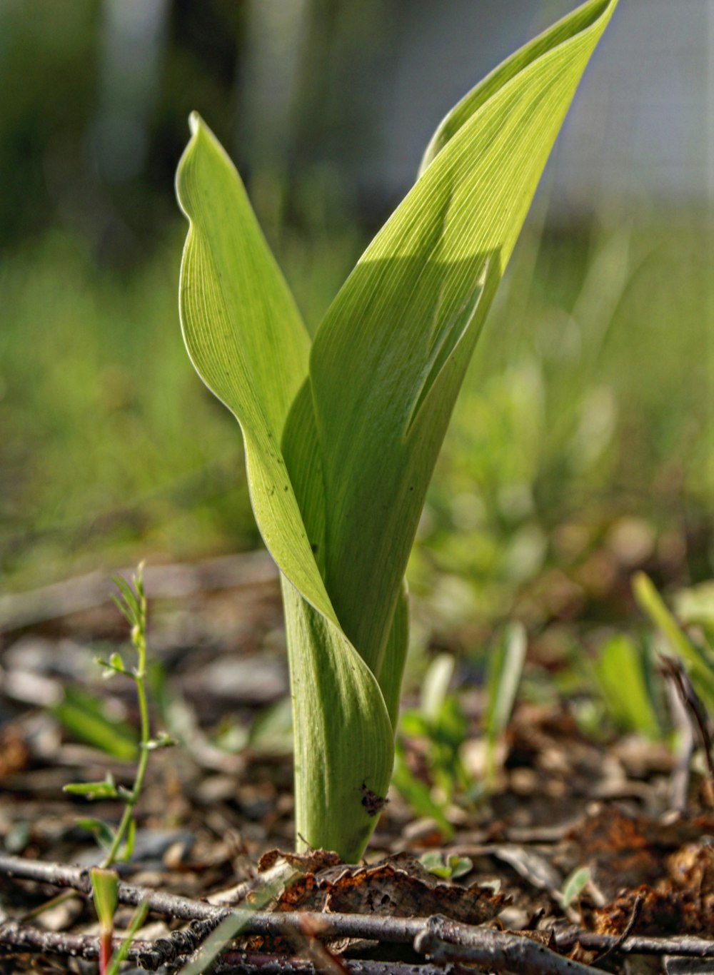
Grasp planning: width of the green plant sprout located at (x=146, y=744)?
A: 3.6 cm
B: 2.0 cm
B
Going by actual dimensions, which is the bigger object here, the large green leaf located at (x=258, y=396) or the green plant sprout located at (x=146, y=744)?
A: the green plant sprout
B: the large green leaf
B
